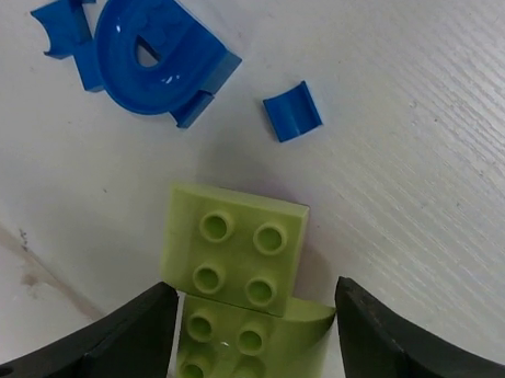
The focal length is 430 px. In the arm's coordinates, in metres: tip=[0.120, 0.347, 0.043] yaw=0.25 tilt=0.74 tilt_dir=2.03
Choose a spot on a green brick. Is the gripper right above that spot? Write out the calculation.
Green brick: at (232, 245)
Where the gripper would land: (255, 289)
Gap right in the picture ≈ -0.003 m
Gap up in the picture ≈ 0.018 m
Picture right, in the arm's axes = (cos(yaw), sin(yaw)) = (cos(0.25), sin(0.25)) = (0.969, 0.247)
Picture up, in the arm's axes = (-sin(yaw), cos(yaw)) = (-0.247, 0.969)
Move = gap right * picture right + gap up * picture up = -0.003 * (0.969, 0.247) + 0.018 * (-0.247, 0.969) = (-0.007, 0.017) m
Target = tip + move = (0.120, 0.347) + (-0.007, 0.017) = (0.113, 0.364) m
Distance to move = sqrt((-0.007)^2 + 0.017^2) = 0.018 m
Lined up (within 0.02 m)? 0.018 < 0.02, so yes
